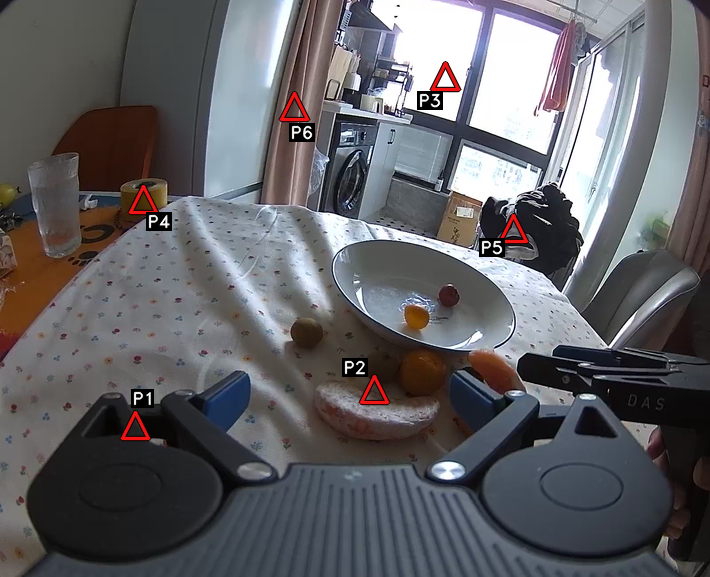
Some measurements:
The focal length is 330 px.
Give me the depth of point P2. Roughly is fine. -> 25 centimetres.
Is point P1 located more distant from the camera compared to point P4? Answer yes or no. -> No.
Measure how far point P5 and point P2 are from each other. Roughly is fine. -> 115 centimetres.
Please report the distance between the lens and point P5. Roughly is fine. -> 116 centimetres.
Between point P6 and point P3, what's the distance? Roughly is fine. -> 196 centimetres.
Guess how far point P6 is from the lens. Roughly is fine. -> 107 centimetres.
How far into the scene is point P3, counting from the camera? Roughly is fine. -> 228 centimetres.
